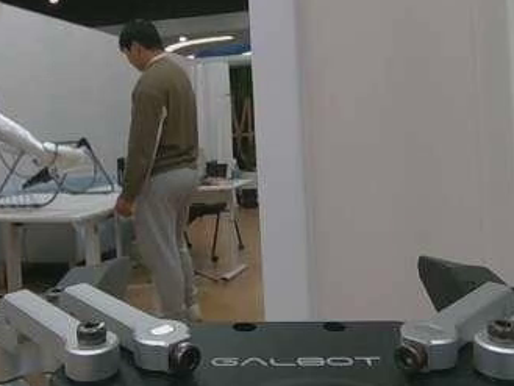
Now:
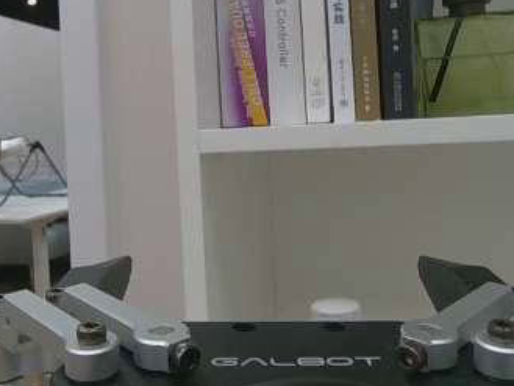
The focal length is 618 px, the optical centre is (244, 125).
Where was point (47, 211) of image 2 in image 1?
[97, 209]
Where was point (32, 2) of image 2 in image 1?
[54, 0]
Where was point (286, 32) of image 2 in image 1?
out of view
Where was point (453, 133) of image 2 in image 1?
out of view
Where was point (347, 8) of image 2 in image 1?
out of view
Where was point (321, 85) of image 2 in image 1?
out of view
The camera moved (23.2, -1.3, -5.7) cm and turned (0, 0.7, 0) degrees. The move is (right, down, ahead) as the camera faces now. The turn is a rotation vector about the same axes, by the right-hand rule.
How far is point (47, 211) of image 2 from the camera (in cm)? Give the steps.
Same point in image 1: (97, 209)
Lens distortion: small
Corrected for the turn = (97, 209) rotated by (0, -0.7, 0) degrees = (89, 209)
Shift in x = 89 − 47 = 42 px
Pixels from centre = 89 − 244 = -155 px
Depth = (focal length × move right − pixels from centre × move ahead) ÷ shift = (618 × 23.2 − (-155) × (-5.7)) ÷ 42 = (14337.6 − 883.5) ÷ 42 = 13454.1 ÷ 42 = 320.3 cm
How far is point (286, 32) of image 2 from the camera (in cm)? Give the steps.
Same point in image 1: out of view, so can't triangulate
Depth ≈ 52.0 cm
